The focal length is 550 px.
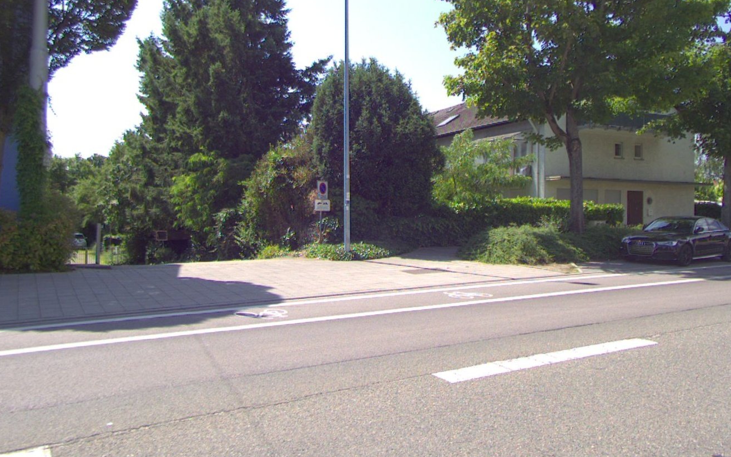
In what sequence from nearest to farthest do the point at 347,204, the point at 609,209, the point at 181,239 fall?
the point at 347,204 → the point at 609,209 → the point at 181,239

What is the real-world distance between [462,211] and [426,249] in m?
4.12

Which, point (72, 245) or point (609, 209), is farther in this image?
point (609, 209)

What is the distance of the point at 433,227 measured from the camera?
67.1ft

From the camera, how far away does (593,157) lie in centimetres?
3223

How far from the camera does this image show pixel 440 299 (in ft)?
29.6

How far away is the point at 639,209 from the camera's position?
33915 millimetres

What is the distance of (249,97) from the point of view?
98.2ft

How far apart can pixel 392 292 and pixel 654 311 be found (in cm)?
415

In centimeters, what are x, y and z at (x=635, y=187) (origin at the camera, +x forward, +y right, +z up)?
(3372, 1621, 239)

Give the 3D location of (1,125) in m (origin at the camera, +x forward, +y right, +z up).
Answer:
(12.26, -8.52, 2.31)

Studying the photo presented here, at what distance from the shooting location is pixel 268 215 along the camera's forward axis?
76.3ft

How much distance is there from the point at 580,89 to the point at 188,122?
21142 mm

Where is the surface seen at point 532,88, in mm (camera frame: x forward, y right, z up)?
(20183, 6108, 4976)

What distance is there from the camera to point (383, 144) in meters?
18.3

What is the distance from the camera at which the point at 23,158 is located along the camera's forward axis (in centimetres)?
1131

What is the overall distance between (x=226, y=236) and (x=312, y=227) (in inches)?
320

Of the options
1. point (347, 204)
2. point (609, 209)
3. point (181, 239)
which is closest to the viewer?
point (347, 204)

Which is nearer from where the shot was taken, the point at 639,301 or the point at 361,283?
the point at 639,301

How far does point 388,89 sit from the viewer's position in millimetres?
18657

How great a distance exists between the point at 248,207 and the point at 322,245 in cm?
859

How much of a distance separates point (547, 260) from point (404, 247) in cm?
444

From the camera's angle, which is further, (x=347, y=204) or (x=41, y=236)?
(x=347, y=204)
